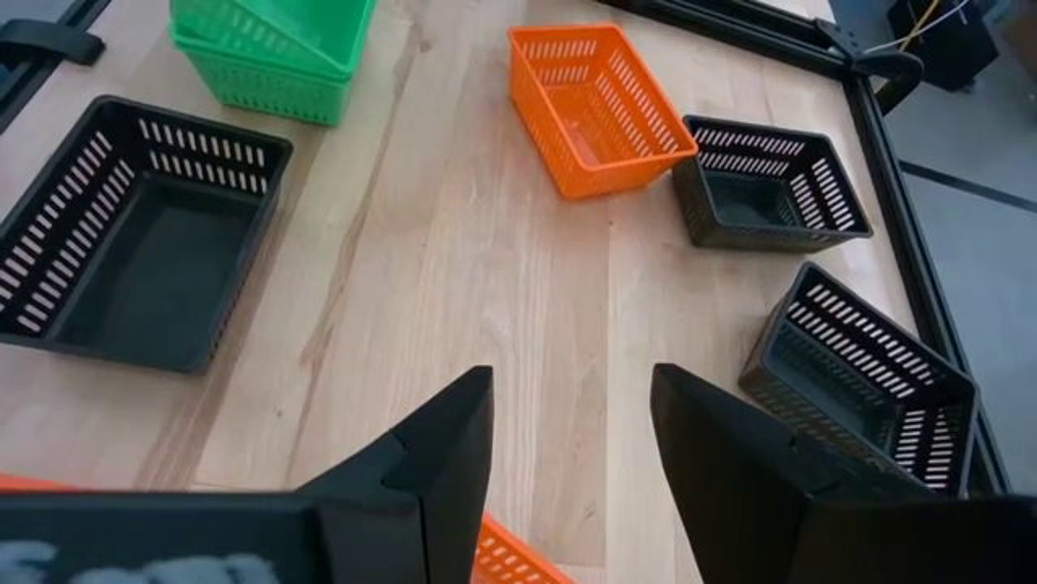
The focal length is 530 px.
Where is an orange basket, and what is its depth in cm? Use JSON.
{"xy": [509, 562], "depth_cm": 26.6}
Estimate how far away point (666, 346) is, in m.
0.388
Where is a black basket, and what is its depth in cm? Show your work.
Location: (135, 226)
Edges: (103, 357), (165, 111)
Size in the image = √((165 - 103)² + (357 - 111)²) = 254 px
True size ≈ 14.7 cm
Distance = focal length × true size / size in the image = 530 × 14.7 / 254 = 30.7 cm
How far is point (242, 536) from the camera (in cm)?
3.6
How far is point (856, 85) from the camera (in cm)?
60.4
